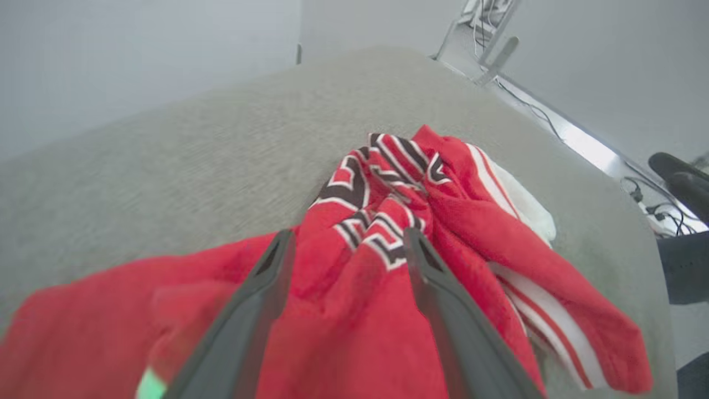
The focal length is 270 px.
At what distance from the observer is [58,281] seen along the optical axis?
0.132 metres

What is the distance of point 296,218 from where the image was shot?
7.49 inches

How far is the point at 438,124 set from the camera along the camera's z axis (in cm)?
33.2

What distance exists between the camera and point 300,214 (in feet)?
0.636

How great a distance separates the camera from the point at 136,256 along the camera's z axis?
15.0 cm

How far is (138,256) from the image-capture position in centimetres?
15.0

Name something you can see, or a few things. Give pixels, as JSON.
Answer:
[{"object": "red cloth", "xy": [476, 221]}, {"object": "dark chair", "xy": [681, 183]}]
